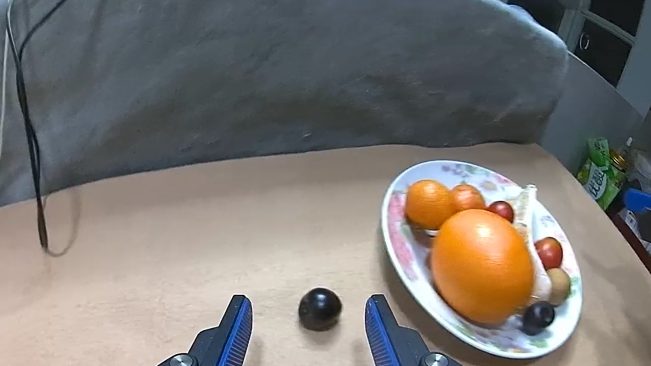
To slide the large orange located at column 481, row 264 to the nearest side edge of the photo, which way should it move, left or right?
right
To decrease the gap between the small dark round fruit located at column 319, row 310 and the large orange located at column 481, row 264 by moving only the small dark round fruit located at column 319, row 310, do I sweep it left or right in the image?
right
